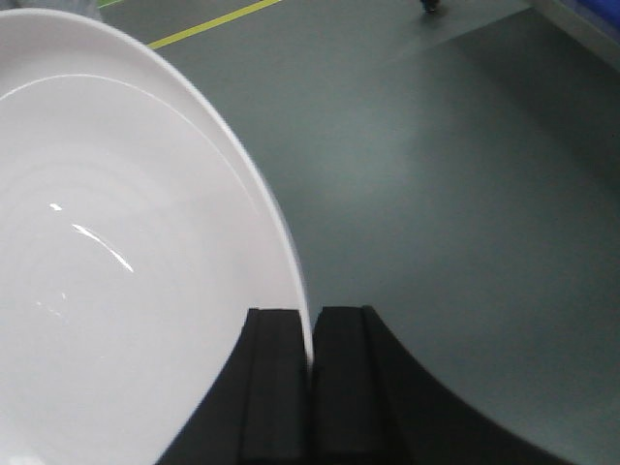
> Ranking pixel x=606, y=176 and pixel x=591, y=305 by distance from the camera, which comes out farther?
pixel x=606, y=176
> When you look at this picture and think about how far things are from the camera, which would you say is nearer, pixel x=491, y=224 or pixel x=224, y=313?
pixel x=224, y=313
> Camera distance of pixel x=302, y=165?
about 1.6 metres
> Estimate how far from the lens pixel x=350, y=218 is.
about 1.4 metres
